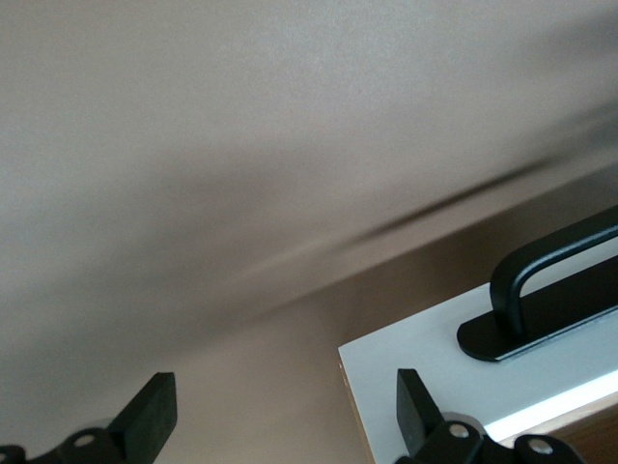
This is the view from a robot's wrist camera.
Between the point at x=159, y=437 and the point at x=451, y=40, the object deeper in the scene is the point at x=451, y=40.
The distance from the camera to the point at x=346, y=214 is 294 millimetres.
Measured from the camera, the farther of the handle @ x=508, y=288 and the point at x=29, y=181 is the point at x=29, y=181.
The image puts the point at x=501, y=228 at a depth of 321 millimetres.
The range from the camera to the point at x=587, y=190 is 322 millimetres.
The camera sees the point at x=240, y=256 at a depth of 292 millimetres.
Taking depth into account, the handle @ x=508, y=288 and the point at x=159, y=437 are 158 millimetres apart.
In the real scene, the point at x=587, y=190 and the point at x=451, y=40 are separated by 181 millimetres, point to point.
